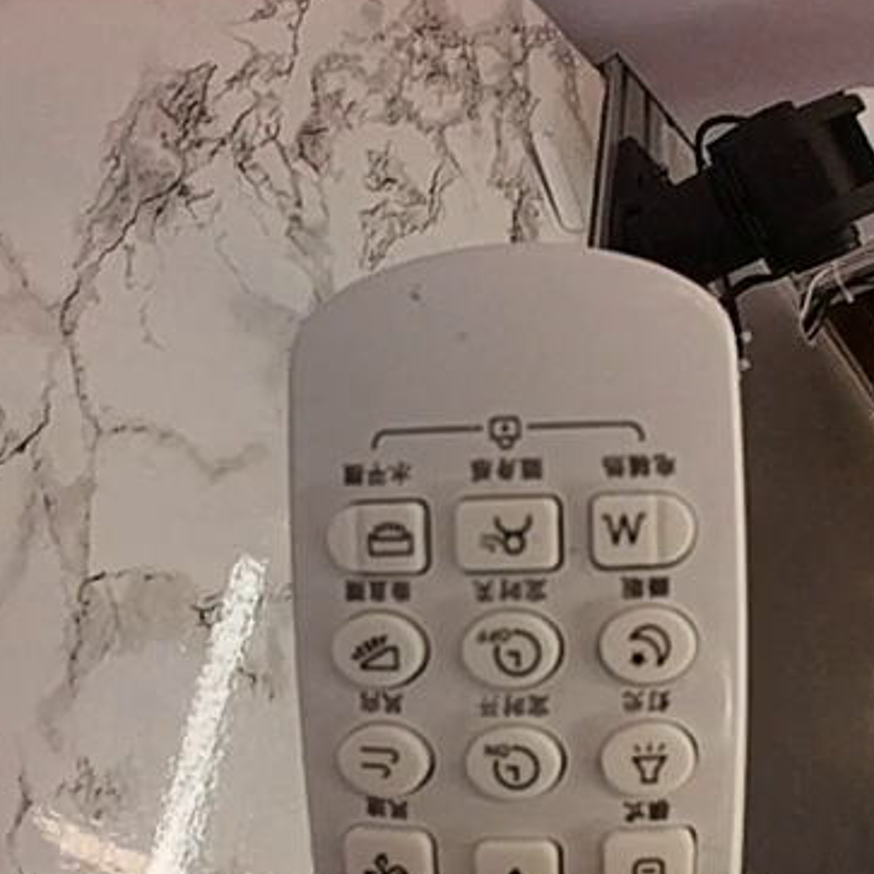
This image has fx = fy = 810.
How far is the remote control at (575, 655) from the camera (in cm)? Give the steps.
True size ≈ 4.4 cm
Edge pixels: (299, 660), (745, 652)
Size in pixels = sqrt((745 - 299)^2 + (660 - 652)^2) = 446 px
Distance from the camera = focal length * true size / size in pixels = 810 * 4.4 / 446 = 8.0 cm
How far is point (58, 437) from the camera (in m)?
0.19
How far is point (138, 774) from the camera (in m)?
0.18
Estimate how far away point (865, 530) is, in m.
0.68
